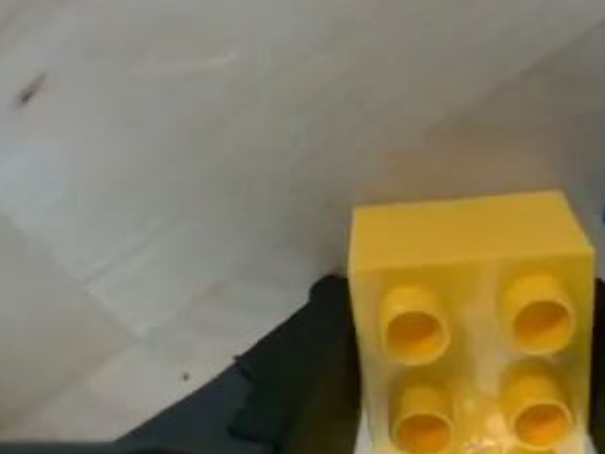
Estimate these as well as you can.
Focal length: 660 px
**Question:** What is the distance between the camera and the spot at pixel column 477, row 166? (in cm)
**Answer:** About 9.9 cm

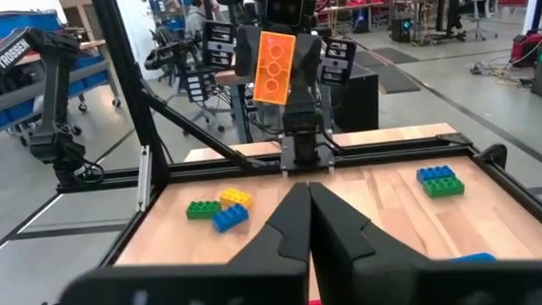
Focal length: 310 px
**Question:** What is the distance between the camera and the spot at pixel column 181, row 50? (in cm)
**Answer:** About 197.6 cm

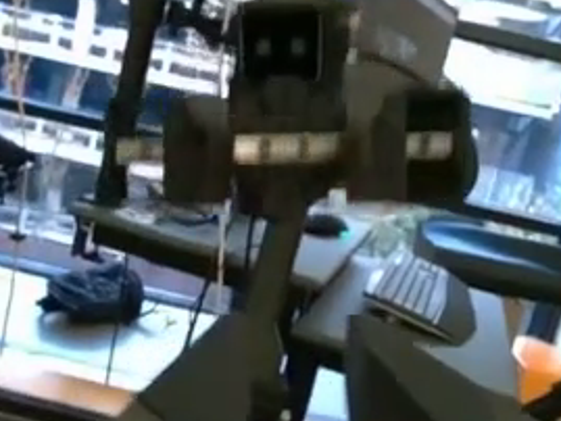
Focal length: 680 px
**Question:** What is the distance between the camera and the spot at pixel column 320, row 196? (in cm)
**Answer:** About 37.6 cm

